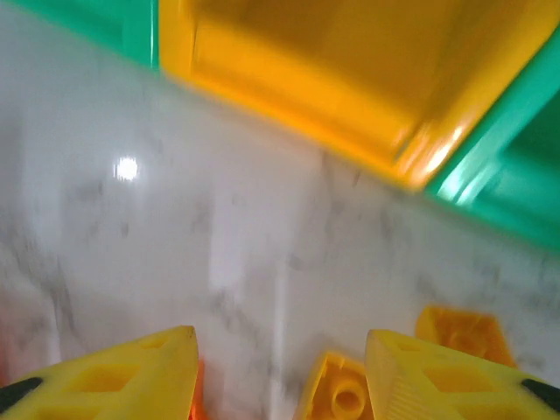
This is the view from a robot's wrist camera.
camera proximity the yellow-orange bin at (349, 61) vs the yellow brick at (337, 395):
yellow brick
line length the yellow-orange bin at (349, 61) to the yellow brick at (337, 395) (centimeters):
15
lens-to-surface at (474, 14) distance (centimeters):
15
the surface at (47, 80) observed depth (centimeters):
18
